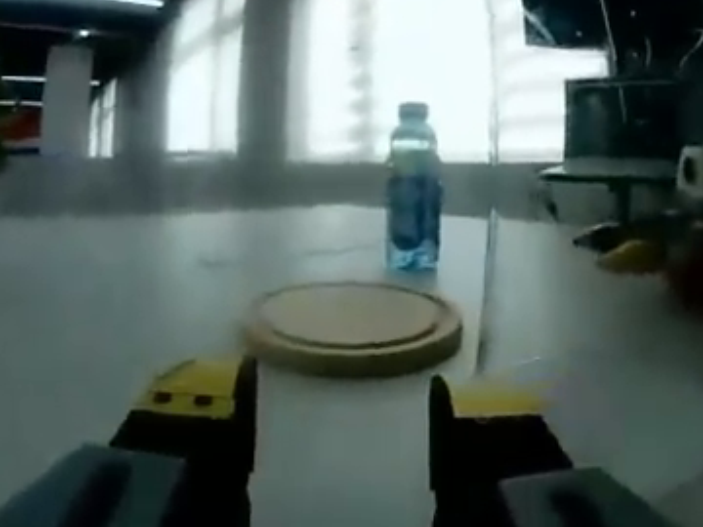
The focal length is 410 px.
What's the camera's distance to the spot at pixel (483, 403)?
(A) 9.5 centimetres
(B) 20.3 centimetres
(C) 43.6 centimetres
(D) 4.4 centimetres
(A) 9.5 centimetres
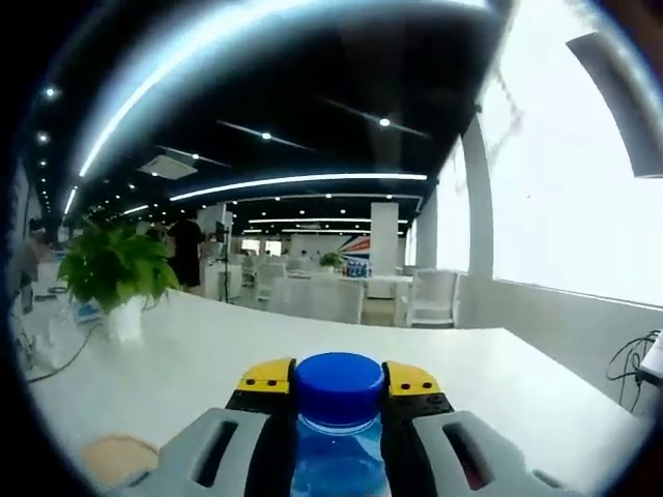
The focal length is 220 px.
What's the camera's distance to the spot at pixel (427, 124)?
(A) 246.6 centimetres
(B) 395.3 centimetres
(A) 246.6 centimetres
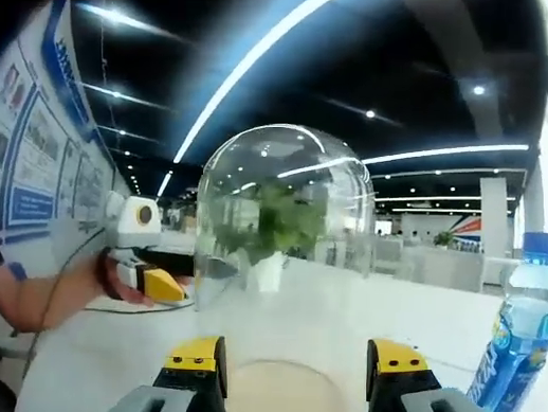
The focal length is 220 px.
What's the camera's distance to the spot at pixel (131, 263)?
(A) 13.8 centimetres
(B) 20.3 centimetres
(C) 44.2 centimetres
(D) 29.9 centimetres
(B) 20.3 centimetres
